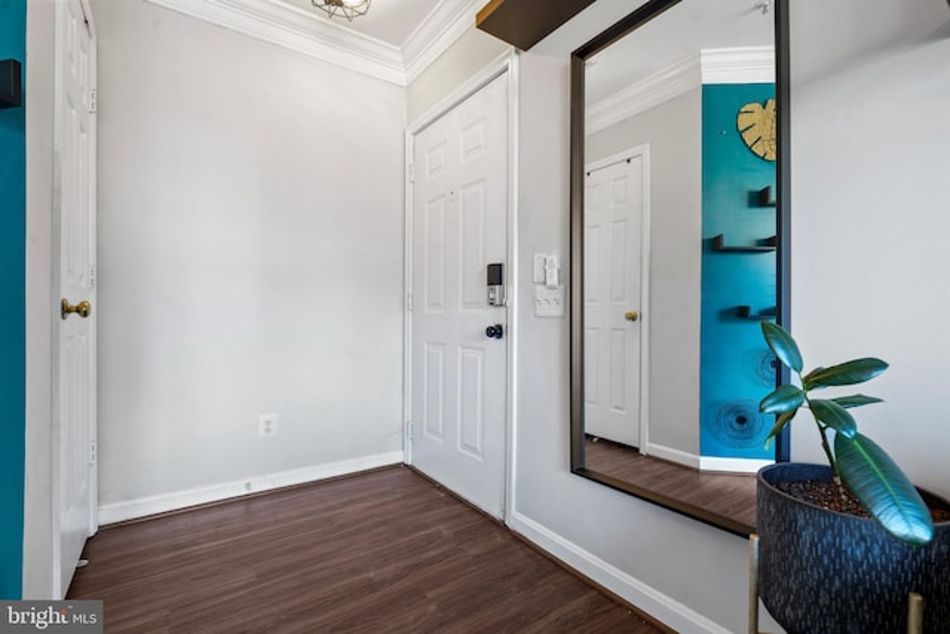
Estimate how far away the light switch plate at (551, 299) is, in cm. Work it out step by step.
Edges: (545, 285), (545, 317)
Real size: about 13.7 cm
Size in the image = 317 - 285 = 32 px
Focal length: about 440 px
Depth = focal length * real size / size in the image = 440 * 13.7 / 32 = 188.4 cm
